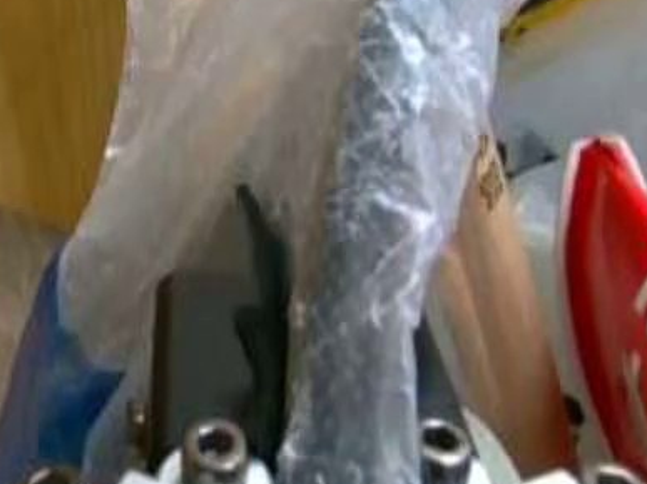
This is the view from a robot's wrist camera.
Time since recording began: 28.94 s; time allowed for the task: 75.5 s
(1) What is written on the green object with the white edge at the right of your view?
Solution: That object is red, not green.
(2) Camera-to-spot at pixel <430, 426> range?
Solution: I'd estimate 106 millimetres.
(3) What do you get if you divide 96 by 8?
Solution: 12
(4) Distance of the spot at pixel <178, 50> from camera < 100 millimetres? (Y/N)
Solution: N
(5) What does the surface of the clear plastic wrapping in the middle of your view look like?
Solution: It is crinkled and shiny, with many bright creases catching the light.
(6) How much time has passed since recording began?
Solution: 28.94 s
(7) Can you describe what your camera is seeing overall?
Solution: A crumpled, see-through plastic wrapping fills much of the middle of the view, with something dark beneath it. Around it are a red item with a white edge on the right, a tan item beside the wrapping and something blue on the left. Metal bolt heads with round sockets show along the bottom edge.
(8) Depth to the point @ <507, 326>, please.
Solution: About 145 millimetres.
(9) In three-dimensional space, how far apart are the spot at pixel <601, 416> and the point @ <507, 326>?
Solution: Estimated: 18 millimetres.
